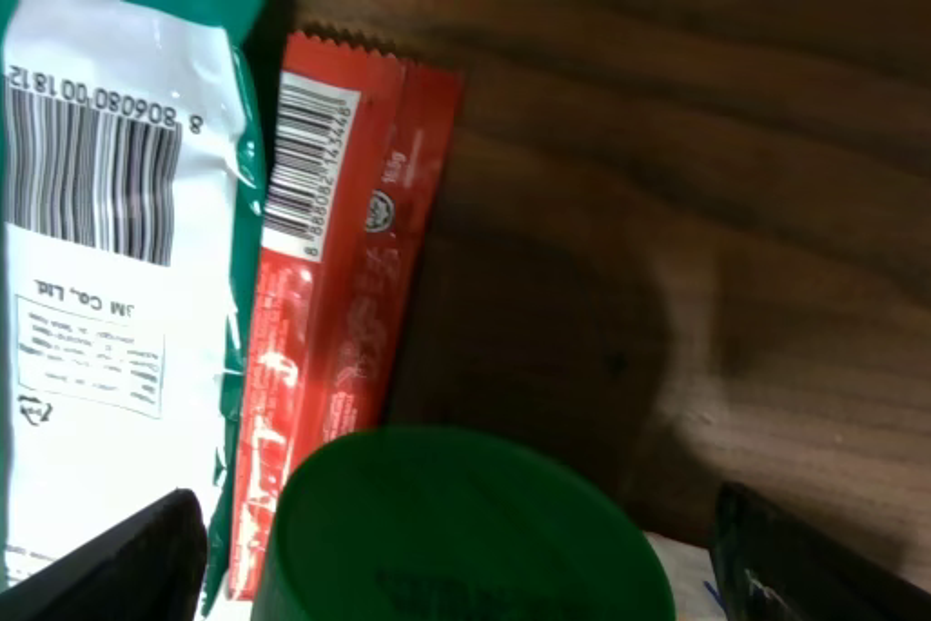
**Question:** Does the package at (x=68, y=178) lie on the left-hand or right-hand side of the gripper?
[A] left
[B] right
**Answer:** [A]

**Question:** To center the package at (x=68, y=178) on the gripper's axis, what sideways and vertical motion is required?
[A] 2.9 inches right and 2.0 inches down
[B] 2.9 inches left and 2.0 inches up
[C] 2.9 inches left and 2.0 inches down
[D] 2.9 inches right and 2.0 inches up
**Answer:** [B]

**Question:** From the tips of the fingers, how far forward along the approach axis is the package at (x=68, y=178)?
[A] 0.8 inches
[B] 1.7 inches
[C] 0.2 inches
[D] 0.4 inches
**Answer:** [B]

